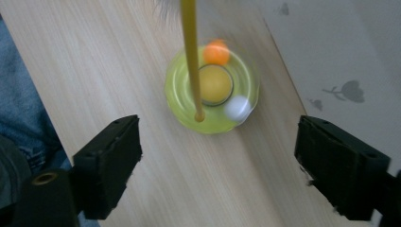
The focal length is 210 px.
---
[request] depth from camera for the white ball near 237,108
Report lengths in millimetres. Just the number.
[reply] 172
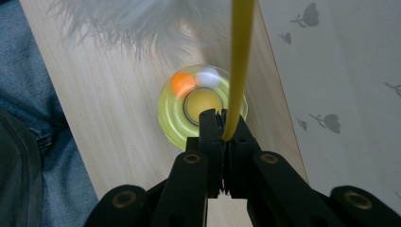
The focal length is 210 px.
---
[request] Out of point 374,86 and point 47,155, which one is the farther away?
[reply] point 47,155
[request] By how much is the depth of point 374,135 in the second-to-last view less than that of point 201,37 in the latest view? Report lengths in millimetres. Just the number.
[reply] 101
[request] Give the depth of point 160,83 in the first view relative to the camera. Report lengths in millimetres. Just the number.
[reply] 234
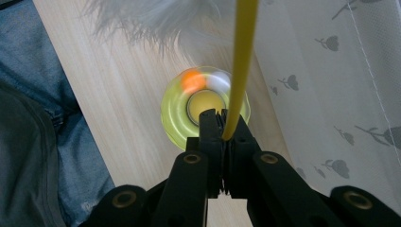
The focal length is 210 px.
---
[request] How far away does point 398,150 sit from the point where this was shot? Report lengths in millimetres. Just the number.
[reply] 135
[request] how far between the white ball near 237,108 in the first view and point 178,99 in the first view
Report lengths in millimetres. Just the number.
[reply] 49
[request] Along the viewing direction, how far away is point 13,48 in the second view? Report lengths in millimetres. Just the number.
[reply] 251
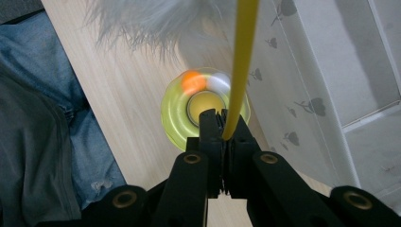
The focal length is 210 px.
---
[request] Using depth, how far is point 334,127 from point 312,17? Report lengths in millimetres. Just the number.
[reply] 277
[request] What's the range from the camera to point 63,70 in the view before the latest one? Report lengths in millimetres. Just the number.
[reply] 321
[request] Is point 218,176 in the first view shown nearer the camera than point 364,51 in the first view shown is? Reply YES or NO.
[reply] NO.
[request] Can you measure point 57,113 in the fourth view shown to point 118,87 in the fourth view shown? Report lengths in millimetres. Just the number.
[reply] 118
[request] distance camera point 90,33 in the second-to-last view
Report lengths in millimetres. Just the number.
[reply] 290
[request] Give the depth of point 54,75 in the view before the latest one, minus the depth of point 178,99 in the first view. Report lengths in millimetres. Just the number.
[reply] 146
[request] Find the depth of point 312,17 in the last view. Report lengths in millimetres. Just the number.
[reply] 369
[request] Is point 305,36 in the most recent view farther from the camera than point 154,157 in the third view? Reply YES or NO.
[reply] NO.
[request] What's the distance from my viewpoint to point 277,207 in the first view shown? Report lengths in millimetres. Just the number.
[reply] 233
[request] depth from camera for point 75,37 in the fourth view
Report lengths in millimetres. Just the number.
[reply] 350
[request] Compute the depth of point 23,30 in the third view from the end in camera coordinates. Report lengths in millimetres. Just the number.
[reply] 252
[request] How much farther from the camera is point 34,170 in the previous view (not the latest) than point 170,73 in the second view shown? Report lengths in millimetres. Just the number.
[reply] 38
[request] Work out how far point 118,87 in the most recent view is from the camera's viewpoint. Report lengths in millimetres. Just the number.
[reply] 357
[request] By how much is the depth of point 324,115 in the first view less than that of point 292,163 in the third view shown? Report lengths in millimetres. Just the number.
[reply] 115
